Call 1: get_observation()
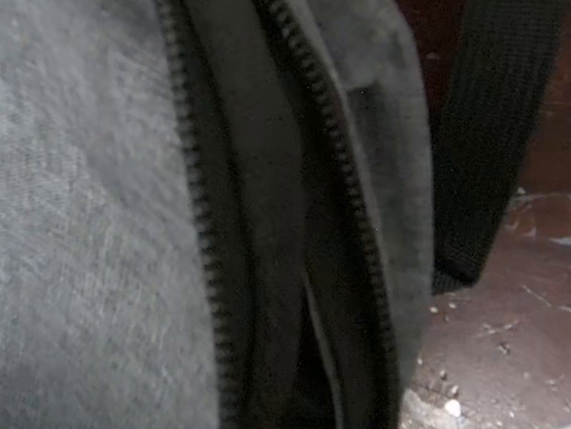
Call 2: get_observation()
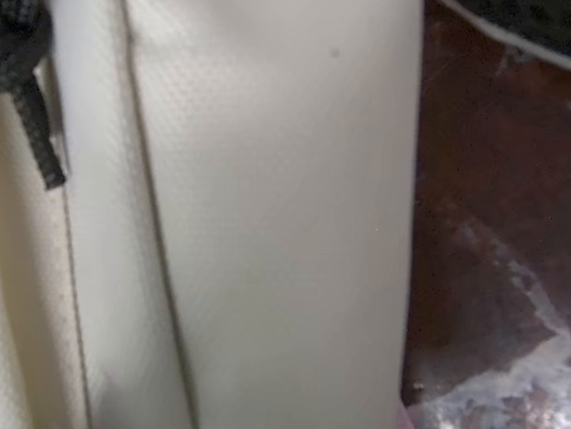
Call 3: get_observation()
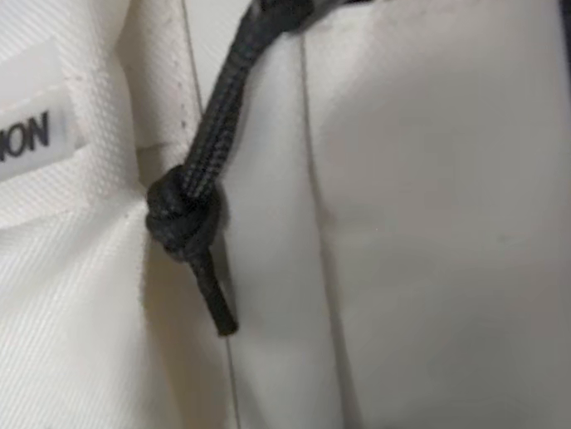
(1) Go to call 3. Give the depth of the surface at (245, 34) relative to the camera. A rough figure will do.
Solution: That's 9 cm.
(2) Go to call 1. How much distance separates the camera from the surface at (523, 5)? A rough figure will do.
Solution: 15 cm, roughly.
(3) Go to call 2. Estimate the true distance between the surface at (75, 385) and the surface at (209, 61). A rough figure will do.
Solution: My estimate is 7 cm.
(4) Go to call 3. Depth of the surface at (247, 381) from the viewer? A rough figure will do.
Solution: Depth: 11 cm.
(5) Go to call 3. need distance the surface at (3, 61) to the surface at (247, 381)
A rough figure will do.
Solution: It's about 7 cm.
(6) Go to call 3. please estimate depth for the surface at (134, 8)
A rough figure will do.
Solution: The surface at (134, 8) sits about 10 cm away.
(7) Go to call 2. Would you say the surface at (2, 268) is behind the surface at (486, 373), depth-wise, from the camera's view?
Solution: No
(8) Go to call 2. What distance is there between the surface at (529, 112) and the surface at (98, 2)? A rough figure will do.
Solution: About 10 cm, straight-line.
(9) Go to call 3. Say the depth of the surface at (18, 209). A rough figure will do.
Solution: Its depth is about 10 cm.
